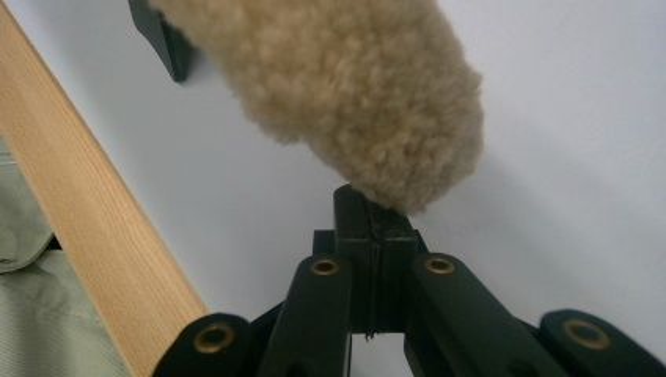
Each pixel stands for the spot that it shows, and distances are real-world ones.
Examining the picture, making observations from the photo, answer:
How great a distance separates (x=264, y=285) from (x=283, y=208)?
0.109 ft

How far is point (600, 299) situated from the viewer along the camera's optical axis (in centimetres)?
12.7

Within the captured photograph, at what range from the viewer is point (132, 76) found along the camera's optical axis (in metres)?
0.179

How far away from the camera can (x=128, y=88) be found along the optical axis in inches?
6.95

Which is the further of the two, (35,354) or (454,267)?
(35,354)

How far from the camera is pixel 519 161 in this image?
0.145 meters

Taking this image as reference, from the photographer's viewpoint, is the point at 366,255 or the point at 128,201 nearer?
the point at 366,255

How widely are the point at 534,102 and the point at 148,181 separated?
0.181 meters

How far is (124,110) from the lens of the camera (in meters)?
0.173

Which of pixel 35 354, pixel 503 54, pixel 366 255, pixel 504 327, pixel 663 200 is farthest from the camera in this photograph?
pixel 35 354

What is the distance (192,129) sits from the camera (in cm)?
16.6

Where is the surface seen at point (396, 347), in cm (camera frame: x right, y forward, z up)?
(2.3, 12.0, -5.6)

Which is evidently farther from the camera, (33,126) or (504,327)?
(33,126)

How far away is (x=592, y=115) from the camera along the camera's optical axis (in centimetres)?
14.8

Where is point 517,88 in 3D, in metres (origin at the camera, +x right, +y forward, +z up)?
(0.084, 0.154, 0.045)

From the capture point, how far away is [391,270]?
8.0 centimetres

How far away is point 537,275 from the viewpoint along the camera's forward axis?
0.131 meters

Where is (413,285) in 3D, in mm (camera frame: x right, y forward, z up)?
(17, 70, -20)

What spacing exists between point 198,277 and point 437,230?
0.336 feet

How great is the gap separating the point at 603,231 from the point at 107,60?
25.0 cm

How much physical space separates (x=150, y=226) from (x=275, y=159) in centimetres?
7.7

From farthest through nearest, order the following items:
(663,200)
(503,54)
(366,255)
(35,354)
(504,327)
(35,354) > (503,54) > (663,200) > (366,255) > (504,327)

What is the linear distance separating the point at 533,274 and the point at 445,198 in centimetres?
4.4
